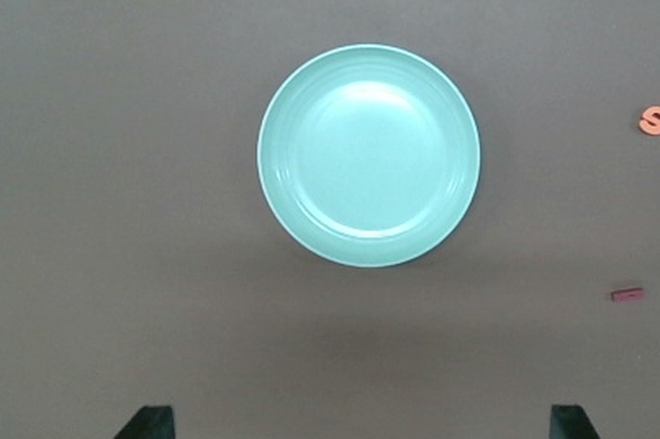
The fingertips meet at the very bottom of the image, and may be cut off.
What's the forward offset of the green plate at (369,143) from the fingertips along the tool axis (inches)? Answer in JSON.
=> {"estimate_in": 16.5}
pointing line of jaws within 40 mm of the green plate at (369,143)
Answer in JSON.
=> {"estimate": false}
